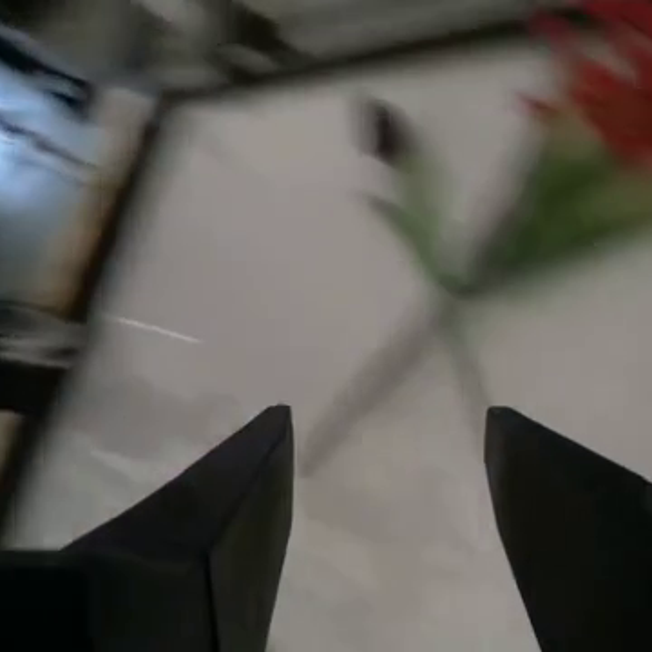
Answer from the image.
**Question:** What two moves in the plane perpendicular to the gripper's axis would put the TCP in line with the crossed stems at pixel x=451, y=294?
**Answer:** 61 mm right, then 55 mm down

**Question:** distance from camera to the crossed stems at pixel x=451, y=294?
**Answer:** ~375 mm

